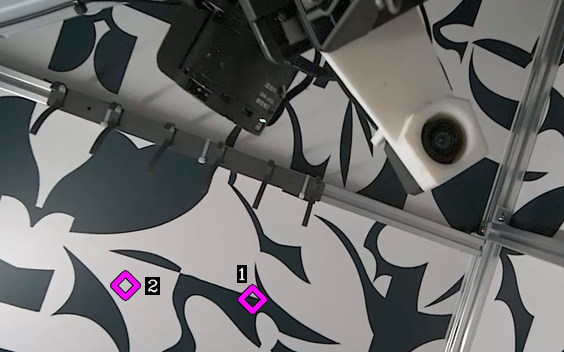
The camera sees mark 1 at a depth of 74.4 cm.
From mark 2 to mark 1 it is 19.0 cm.
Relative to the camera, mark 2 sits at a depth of 74.9 cm.
